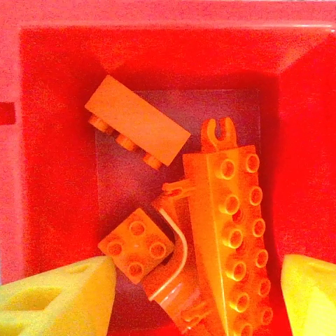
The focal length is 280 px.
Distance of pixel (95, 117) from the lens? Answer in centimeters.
approx. 13 cm
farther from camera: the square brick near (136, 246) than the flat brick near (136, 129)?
yes
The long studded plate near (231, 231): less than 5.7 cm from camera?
no
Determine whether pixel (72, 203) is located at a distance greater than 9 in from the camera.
no
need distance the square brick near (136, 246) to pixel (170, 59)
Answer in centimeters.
approx. 10 cm
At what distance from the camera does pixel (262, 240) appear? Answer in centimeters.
approx. 13 cm
